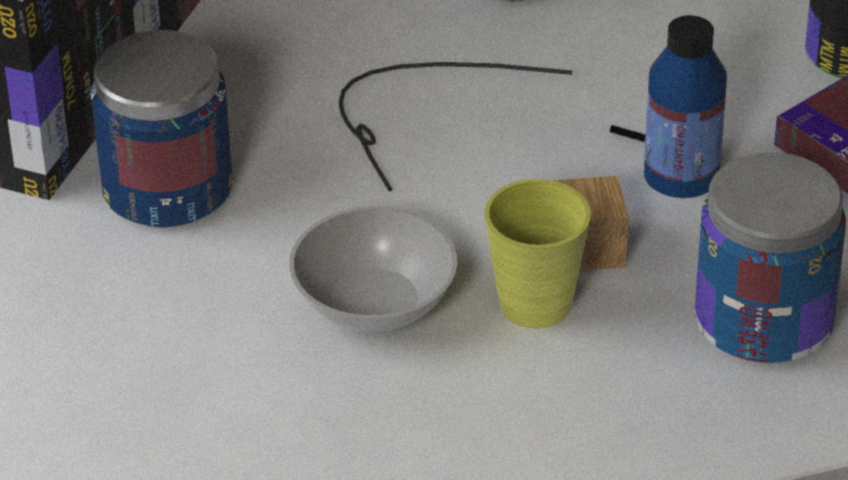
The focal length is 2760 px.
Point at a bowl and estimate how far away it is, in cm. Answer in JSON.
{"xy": [373, 267], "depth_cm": 180.1}
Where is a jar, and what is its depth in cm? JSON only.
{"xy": [770, 257], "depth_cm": 167.4}
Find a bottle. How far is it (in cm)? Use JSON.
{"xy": [685, 111], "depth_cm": 180.8}
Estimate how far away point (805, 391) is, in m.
1.716
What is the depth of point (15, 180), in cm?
186.2
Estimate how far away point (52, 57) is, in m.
1.813
